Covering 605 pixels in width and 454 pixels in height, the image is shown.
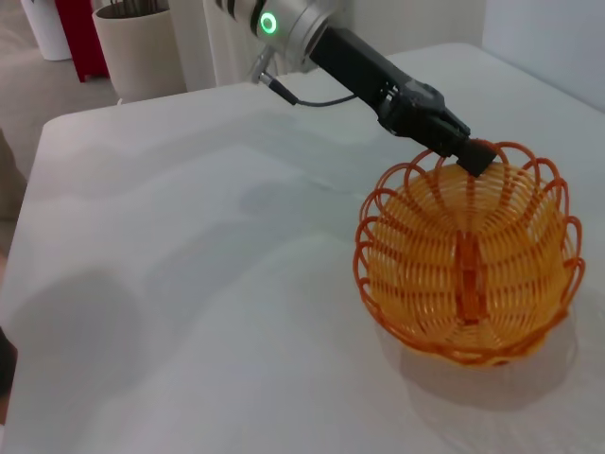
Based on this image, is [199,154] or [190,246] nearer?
[190,246]

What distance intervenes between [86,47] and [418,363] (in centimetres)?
243.3

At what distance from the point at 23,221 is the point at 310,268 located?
0.920ft

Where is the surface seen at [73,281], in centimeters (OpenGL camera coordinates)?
(-18.0, -4.1, -44.3)

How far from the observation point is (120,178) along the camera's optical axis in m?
0.577

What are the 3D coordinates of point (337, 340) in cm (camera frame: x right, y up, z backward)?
(1.9, -7.2, -36.4)

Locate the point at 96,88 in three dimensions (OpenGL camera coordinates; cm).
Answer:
(-86.9, 57.6, -238.4)

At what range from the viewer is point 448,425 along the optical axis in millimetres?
307

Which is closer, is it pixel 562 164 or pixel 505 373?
pixel 505 373

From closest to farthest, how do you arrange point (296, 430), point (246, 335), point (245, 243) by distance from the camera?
point (296, 430)
point (246, 335)
point (245, 243)

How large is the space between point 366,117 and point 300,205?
188 millimetres

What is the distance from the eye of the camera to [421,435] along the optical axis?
0.993ft

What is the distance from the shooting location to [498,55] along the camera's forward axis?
29.77 inches

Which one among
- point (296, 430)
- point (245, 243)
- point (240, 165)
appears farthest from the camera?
point (240, 165)

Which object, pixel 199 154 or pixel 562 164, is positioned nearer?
pixel 562 164

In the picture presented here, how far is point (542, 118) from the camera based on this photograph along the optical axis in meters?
0.596

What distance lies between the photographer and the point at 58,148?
0.652 metres

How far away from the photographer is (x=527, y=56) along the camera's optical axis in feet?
2.283

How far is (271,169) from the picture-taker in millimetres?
561

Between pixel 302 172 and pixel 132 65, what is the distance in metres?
1.393

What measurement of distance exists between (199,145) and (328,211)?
0.671ft

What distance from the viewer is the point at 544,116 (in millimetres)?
598

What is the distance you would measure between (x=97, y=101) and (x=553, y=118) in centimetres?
201.9
